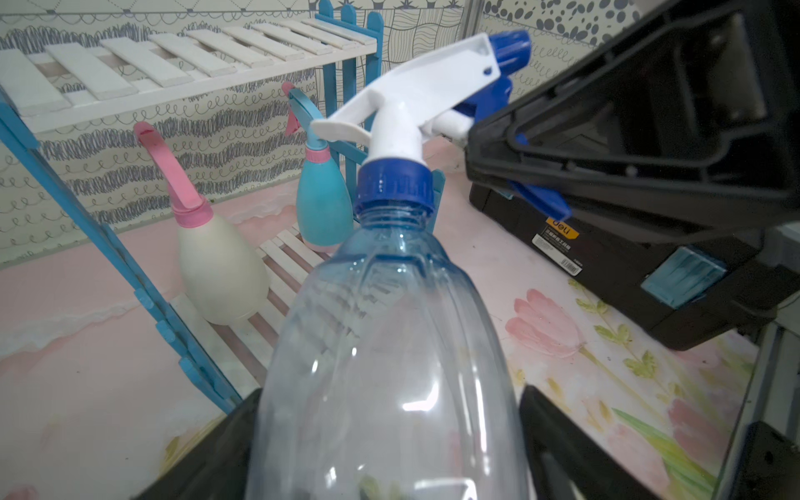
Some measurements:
Q1. Sideways adjustment for the light-blue bottle seen at 323,196 (cm)?
A1. 9.5 cm to the left

Q2. Is the gripper going to be short of the light-blue bottle seen at 323,196 even after moving 10 cm in the direction it points?
A2. yes

